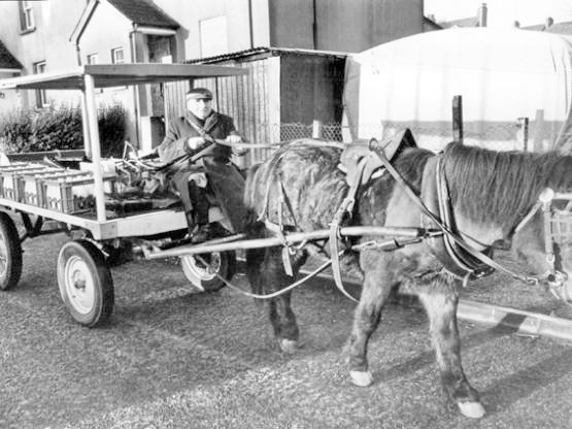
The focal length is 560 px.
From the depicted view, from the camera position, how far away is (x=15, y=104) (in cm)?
2276

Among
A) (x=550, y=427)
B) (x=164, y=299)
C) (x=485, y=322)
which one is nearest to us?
(x=550, y=427)

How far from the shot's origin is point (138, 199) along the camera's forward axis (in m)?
4.96

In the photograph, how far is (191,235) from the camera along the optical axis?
4912 mm

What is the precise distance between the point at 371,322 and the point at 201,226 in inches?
74.9

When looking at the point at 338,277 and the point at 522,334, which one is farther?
the point at 522,334

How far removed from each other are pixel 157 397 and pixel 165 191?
6.80 feet

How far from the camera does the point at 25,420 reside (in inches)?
133

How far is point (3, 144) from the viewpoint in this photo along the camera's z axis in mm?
15585

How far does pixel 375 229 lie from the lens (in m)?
3.35

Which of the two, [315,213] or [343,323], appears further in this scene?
[343,323]

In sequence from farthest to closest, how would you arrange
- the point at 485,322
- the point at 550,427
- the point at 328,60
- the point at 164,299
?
the point at 328,60 > the point at 164,299 > the point at 485,322 > the point at 550,427

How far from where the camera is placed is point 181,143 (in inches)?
206

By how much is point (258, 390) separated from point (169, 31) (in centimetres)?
1540

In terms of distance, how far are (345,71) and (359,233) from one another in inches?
393

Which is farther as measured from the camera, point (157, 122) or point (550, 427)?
point (157, 122)

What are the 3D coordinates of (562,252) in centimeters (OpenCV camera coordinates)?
(138, 19, 281)

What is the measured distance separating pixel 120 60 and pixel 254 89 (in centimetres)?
779

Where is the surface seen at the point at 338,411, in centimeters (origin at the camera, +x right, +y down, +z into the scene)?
(32, 120, 341)

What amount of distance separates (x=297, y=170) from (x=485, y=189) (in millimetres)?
1508

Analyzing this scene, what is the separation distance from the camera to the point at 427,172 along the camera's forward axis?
133 inches

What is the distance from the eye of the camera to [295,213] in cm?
414

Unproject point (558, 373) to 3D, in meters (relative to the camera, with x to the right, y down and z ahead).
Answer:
(1.86, 1.09, 3.83)
